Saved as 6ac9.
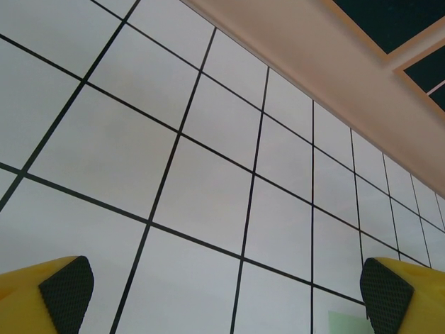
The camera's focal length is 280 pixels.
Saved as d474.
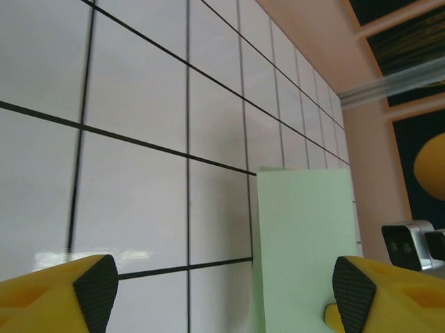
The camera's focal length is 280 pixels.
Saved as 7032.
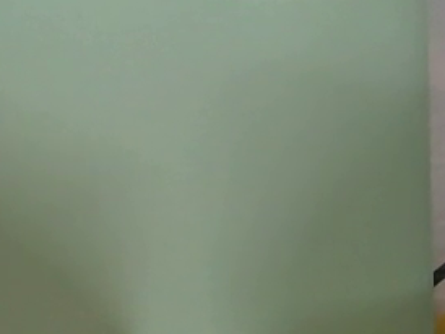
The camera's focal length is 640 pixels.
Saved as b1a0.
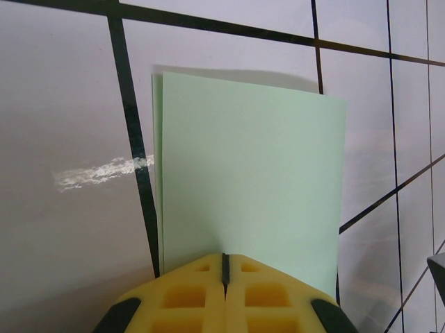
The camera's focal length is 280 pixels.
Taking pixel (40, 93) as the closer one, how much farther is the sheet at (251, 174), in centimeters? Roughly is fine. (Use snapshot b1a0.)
Something like 4 centimeters.

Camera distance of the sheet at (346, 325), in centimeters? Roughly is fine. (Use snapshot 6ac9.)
Its depth is about 32 centimeters.

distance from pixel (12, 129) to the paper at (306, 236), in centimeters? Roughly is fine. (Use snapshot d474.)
Approximately 22 centimeters.

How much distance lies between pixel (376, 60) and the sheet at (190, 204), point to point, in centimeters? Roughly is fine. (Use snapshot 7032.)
Looks like 6 centimeters.

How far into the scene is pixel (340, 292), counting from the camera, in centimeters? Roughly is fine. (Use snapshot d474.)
It's roughly 9 centimeters from the lens.

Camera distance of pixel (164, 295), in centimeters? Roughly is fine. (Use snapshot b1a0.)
About 7 centimeters.

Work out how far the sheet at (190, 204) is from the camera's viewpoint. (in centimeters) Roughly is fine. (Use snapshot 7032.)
10 centimeters from the camera.

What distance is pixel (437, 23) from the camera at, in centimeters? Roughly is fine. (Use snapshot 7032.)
About 16 centimeters.

